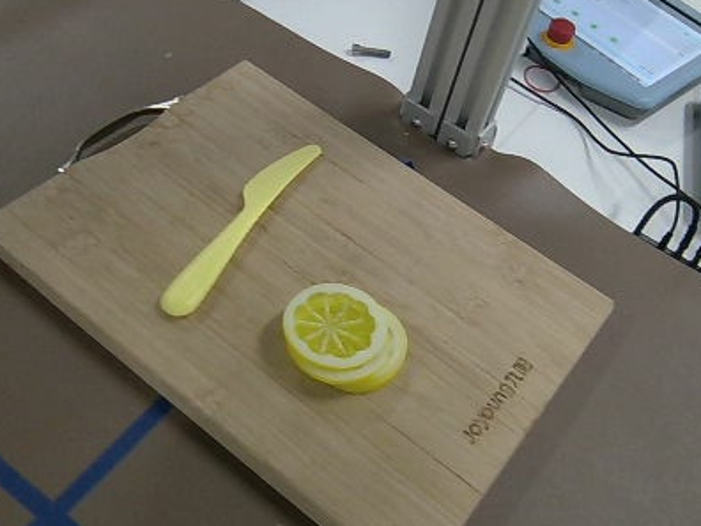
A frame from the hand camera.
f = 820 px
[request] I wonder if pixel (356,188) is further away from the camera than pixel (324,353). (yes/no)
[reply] Yes.
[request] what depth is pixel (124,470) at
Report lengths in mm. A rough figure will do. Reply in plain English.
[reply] Close to 432 mm.
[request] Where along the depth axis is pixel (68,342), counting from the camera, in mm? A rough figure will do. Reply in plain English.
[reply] Maybe 473 mm.
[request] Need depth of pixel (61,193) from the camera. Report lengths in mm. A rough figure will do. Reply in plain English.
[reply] Estimated at 518 mm.
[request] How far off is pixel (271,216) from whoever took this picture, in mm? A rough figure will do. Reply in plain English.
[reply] Approximately 534 mm.
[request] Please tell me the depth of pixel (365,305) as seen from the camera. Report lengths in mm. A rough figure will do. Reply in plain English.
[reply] Estimated at 478 mm.
